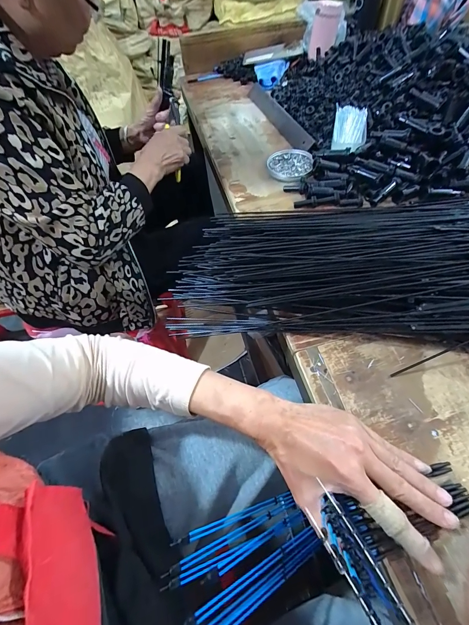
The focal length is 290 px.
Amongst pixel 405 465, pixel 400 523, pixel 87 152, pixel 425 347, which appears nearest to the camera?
pixel 400 523

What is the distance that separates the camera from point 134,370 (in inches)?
12.96

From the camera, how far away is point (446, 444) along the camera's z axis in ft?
0.97

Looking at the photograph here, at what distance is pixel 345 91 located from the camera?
0.64 m

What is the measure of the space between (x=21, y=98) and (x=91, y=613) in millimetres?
566

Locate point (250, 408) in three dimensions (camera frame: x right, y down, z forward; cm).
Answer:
(1.7, 10.0, 30.5)

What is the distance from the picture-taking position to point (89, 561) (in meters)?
0.22

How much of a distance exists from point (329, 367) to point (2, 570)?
319mm

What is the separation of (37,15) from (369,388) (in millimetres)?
662

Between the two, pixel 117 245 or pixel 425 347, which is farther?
pixel 117 245

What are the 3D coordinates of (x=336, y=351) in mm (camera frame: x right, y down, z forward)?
(126, 48, 359)

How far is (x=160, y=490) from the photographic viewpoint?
0.37 meters

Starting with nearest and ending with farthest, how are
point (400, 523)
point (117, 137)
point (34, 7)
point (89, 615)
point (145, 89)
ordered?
1. point (89, 615)
2. point (400, 523)
3. point (34, 7)
4. point (117, 137)
5. point (145, 89)

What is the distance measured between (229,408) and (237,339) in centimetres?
85.2

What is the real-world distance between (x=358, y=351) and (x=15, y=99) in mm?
551

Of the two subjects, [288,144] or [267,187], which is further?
[288,144]

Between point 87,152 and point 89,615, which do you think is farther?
point 87,152

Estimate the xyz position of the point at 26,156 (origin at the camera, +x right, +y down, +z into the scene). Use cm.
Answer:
(-29.2, -21.9, 41.2)

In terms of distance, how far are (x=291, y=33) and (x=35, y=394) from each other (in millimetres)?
1088

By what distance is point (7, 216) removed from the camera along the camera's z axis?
1.441ft

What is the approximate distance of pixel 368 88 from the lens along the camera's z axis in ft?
2.03

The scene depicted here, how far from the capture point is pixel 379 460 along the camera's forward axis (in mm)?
266

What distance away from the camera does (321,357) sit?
1.171 ft
